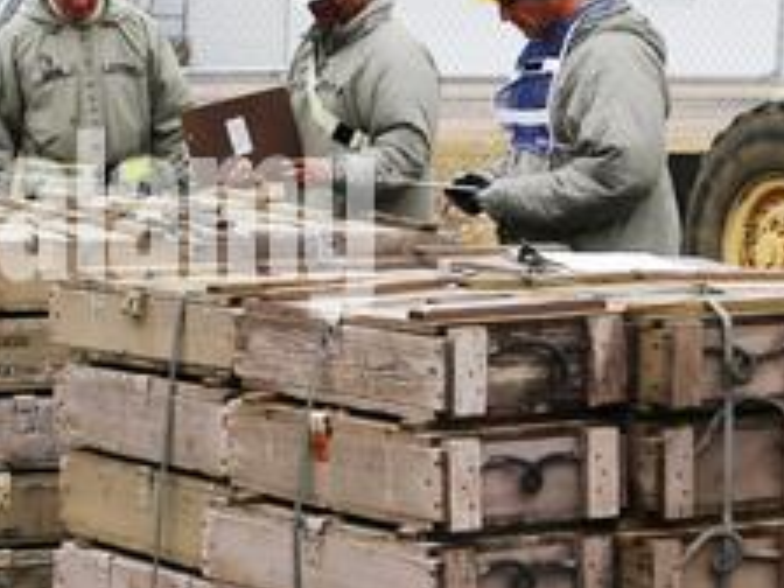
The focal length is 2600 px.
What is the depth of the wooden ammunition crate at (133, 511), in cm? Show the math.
Edges: (59, 488), (206, 527)
Real size ≈ 34.6 cm
Size in pixels = √((206 - 59)² + (527 - 488)²) = 152 px
Depth = focal length · real size / size in pixels = 2600 · 34.6 / 152 = 591.8 cm
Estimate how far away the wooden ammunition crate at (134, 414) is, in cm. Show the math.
Edges: (57, 400), (227, 434)
Real size ≈ 39.5 cm
Size in pixels = √((227 - 57)² + (434 - 400)²) = 173 px
Depth = focal length · real size / size in pixels = 2600 · 39.5 / 173 = 593.6 cm
